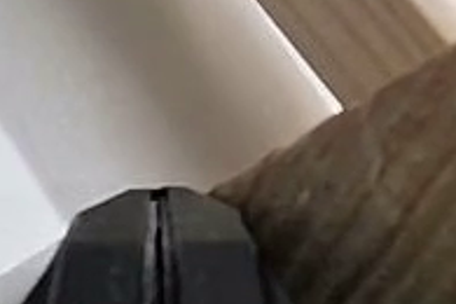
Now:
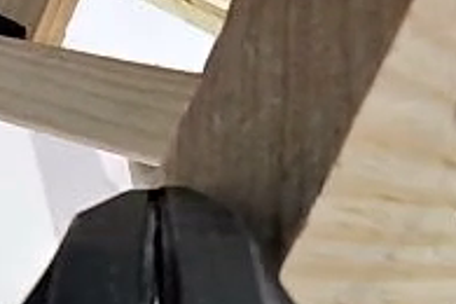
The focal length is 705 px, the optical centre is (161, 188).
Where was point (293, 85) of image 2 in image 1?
moved
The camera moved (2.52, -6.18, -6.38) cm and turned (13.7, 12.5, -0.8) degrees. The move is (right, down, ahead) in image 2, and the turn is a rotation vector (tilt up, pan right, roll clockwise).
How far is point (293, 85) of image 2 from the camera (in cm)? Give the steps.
In image 1: it moved, so can't triangulate
Depth ≈ 9.1 cm
